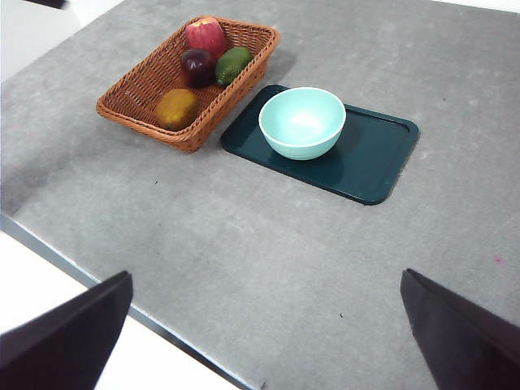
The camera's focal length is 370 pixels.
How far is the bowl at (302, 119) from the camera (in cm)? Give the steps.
Physical size ≈ 11.6 cm
Opposite edges: (259, 123), (344, 123)
Apparent size = 344 − 259 = 85 px
Depth = focal length × physical size ÷ apparent size = 370 × 11.6 ÷ 85 = 50.5 cm
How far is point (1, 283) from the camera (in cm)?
48.0
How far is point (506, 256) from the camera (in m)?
0.411
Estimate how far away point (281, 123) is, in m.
0.550
